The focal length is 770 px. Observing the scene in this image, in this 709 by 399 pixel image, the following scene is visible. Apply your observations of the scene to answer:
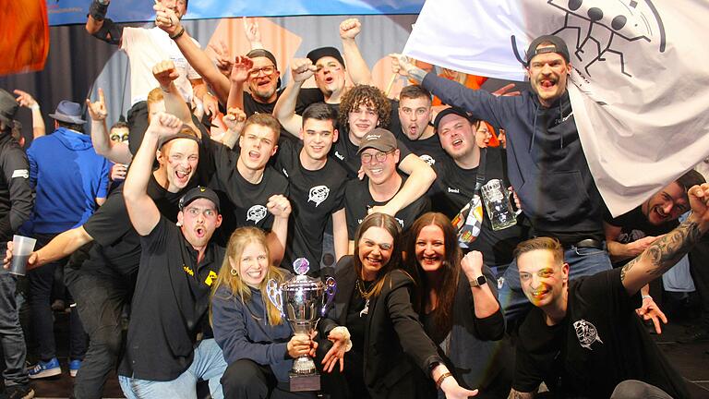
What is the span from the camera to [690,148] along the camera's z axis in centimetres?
425

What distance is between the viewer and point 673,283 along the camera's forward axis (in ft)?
24.6

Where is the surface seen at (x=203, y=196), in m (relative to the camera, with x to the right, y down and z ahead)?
(-0.89, -0.02, 4.57)

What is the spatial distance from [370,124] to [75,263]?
2.12 meters

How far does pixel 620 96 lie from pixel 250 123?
7.58 ft

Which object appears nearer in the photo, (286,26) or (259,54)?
(259,54)

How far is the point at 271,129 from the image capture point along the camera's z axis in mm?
5023

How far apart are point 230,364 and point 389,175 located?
5.06 feet

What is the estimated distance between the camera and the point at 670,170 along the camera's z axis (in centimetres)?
429

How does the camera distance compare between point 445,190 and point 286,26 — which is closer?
point 445,190

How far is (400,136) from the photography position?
5461 mm

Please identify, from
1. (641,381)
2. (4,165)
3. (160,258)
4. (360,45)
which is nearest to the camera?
(641,381)

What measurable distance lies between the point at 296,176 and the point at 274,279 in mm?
911

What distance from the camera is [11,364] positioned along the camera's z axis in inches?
200

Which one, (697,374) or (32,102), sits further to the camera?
(32,102)

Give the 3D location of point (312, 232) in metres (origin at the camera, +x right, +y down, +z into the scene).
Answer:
(-0.28, 0.22, 5.14)

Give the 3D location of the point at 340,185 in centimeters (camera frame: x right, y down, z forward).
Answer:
(-9, -9, 511)

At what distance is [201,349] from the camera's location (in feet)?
15.0

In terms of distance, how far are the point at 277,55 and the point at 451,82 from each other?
3.26 m

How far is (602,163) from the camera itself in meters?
4.49

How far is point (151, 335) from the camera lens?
4.38m

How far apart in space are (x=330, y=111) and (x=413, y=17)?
2.91 m

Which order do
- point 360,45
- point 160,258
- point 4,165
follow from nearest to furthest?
1. point 160,258
2. point 4,165
3. point 360,45
